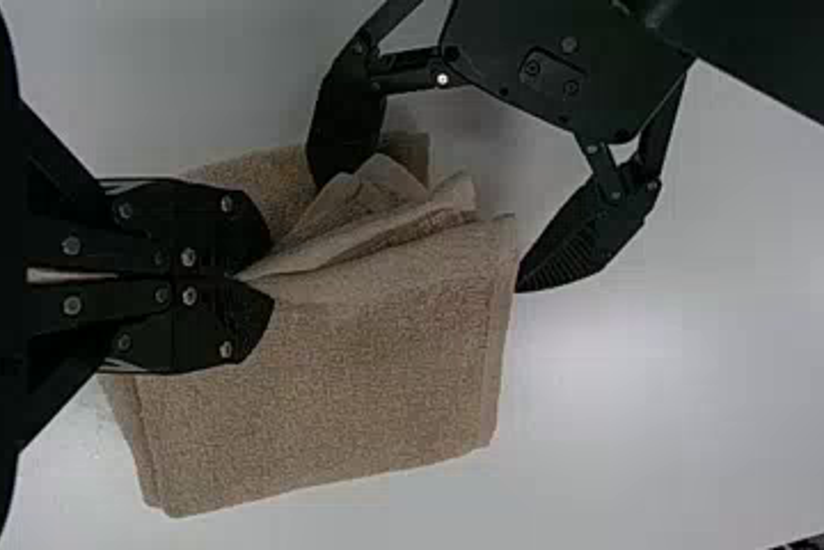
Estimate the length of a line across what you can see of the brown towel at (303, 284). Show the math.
True size: about 17.4 cm
Edges: (275, 152), (345, 477)
Size in pixels = sqrt((345 - 275)^2 + (477 - 152)^2) = 332 px
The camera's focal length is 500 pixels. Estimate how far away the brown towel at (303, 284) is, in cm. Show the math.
Distance = focal length * true size / size in pixels = 500 * 17.4 / 332 = 26.2 cm
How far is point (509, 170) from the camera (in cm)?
28.1
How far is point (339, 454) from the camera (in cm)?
26.4
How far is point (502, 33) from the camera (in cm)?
16.4
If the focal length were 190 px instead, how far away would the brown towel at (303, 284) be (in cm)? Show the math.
Distance = focal length * true size / size in pixels = 190 * 17.4 / 332 = 10.0 cm
